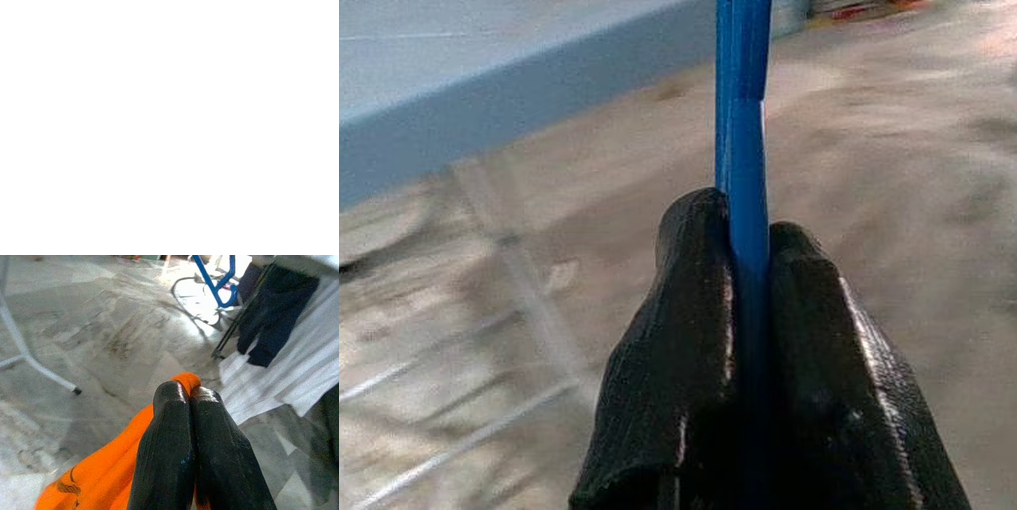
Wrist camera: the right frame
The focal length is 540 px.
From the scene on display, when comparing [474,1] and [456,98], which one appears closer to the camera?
[456,98]

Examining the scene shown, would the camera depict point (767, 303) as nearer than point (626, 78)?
Yes

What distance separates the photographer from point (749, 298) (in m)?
0.073

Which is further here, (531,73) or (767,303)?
(531,73)

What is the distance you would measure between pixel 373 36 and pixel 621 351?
41.9 cm

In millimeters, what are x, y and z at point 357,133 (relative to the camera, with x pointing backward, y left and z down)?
(-283, 169, -64)

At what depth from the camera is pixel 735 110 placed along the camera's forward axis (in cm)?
8.0

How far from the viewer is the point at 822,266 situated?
7.2 cm

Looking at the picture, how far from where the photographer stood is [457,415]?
0.999m

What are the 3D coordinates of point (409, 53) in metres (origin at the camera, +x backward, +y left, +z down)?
(-0.344, 0.173, -0.130)

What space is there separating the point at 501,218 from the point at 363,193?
0.490 m

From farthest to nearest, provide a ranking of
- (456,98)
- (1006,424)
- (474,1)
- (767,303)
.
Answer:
(1006,424) → (474,1) → (456,98) → (767,303)

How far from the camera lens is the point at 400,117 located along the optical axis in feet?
0.953

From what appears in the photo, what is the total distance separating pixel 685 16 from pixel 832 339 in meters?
0.330

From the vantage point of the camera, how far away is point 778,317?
0.068 m

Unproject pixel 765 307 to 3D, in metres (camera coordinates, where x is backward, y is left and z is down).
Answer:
(-0.073, -0.012, 0.007)

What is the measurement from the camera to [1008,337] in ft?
3.064

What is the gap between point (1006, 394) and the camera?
867 mm

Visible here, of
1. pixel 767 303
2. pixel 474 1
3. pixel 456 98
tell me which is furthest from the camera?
pixel 474 1

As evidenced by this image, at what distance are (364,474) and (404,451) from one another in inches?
2.61

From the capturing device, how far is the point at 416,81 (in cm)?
30.3

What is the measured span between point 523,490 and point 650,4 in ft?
2.605

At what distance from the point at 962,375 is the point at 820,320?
973 millimetres
